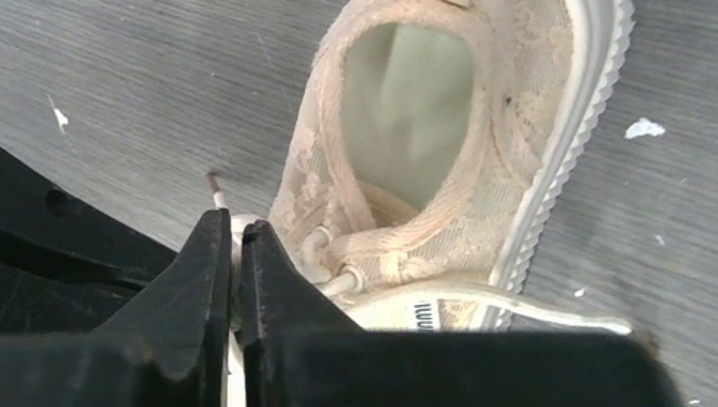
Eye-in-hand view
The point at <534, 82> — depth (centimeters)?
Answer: About 16.5 cm
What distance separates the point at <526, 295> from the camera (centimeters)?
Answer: About 25.1 cm
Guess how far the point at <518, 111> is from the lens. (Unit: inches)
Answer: About 6.5 in
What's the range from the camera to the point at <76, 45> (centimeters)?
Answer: About 30.4 cm
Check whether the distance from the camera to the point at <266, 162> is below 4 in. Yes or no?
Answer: No
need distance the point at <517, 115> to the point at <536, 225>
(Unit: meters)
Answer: About 0.070 m
